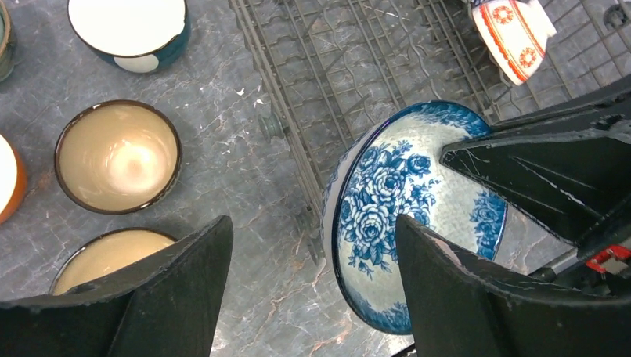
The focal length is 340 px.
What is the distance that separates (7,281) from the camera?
0.334m

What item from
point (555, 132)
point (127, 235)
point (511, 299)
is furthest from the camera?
point (127, 235)

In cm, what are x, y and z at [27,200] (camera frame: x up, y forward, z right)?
(-2.3, 35.1, -30.2)

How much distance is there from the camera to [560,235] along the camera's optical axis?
0.167 m

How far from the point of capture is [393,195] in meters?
0.212

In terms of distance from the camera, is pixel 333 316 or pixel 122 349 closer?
pixel 122 349

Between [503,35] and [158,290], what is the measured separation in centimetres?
43.4

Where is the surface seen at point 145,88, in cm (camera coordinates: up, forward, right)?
(10.5, 39.4, -19.9)

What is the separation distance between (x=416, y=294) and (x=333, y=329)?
0.284 meters

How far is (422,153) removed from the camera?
0.203 m

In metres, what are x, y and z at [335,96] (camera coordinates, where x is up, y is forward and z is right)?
(0.101, 0.419, 0.025)

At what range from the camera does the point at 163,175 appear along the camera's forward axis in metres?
0.362

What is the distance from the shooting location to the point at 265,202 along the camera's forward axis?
0.387 meters

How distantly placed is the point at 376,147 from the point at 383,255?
0.220 ft

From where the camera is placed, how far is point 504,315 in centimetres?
6.1

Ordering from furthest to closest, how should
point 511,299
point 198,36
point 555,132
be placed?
point 198,36
point 555,132
point 511,299

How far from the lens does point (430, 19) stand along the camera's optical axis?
1.543ft

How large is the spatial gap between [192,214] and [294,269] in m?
0.129

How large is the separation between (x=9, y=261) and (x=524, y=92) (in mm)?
647

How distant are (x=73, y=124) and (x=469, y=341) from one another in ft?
1.204

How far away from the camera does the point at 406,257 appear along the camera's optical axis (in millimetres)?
125

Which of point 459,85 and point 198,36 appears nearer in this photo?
point 198,36

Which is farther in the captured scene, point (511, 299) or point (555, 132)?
point (555, 132)
